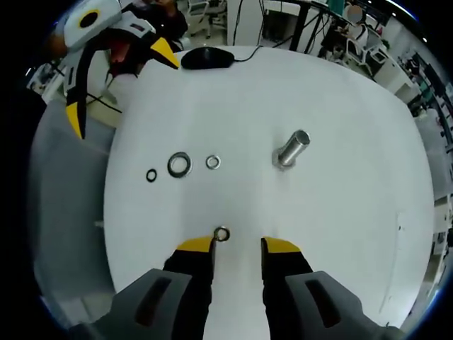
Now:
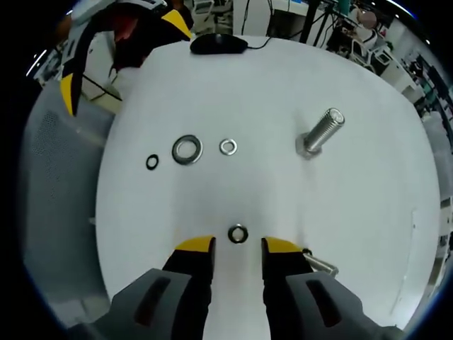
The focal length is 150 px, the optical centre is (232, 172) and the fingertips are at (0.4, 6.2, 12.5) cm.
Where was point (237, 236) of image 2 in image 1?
[220, 236]
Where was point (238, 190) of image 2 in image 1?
[223, 198]
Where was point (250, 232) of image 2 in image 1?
[231, 233]
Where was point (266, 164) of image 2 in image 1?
[246, 176]
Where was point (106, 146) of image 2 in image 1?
[110, 159]
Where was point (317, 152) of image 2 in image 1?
[291, 165]
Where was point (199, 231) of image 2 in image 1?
[193, 234]
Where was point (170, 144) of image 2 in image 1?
[165, 160]
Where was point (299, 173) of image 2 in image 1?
[275, 183]
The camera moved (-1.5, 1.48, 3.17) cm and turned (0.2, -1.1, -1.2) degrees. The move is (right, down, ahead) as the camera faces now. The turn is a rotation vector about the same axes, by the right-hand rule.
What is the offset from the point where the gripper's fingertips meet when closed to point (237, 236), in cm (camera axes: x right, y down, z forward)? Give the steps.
Match in image 1: (220, 236)
Lens distortion: too large to triangulate
Depth ≈ 13.4 cm
Right of the camera ≈ 0.5 cm
Down from the camera ≈ 6.1 cm
Offset = (right, down, depth) - fingertips = (0.5, 6.1, 13.4) - (0.4, 6.2, 12.5) = (0.1, -0.1, 0.9) cm
If I closed now, would that point be between the fingertips? maybe
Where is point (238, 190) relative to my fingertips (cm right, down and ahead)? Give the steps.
Match in image 1: (223, 198)
Lens distortion: small
Corrected for the turn = (223, 198) rotated by (-0.2, 1.1, 1.2) degrees = (225, 198)
Disparity in x = 225 - 238 = -13 px
Pixels from centre = 225 - 232 = -7 px
Depth = (focal length * move right - pixels from centre * move ahead) / disparity = (150 * (-1.5) - (-7) * 3.17) / (-13) = (-225 - (-22.19)) / (-13) = -202.81 / (-13) = 15.6 cm
Right of the camera = (x - centre x) * depth / focal length = (238 - 232) * 15.6 / 150 = 0.6 cm
Down from the camera = (y - centre y) * depth / focal length = (190 - 172) * 15.6 / 150 = 1.9 cm
Offset = (right, down, depth) - fingertips = (0.6, 1.9, 15.6) - (0.4, 6.2, 12.5) = (0.2, -4.3, 3.1) cm
If I closed now, would that point be between the fingertips? no
